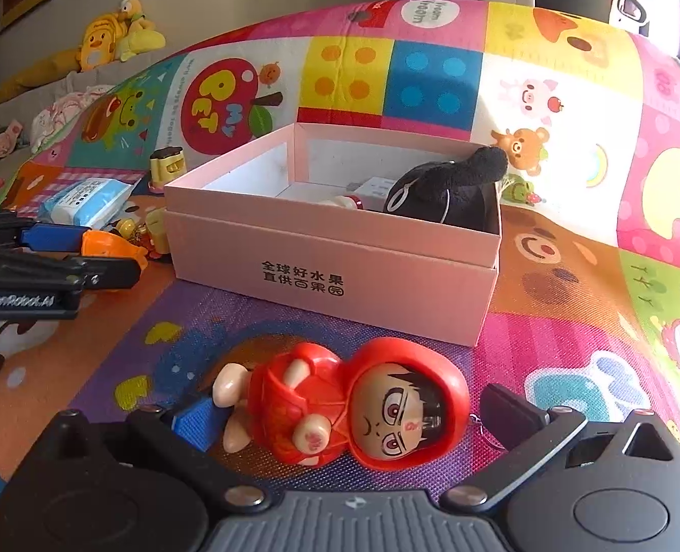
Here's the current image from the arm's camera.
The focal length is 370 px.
Which sits closer to the camera, point (202, 238) or point (566, 14), in this frame?
=> Point (202, 238)
Which sits closer to the camera, point (283, 358) or point (512, 198), in this frame?
=> Point (283, 358)
Which sits closer to the camera, point (445, 446) or point (549, 29), in this frame?
=> Point (445, 446)
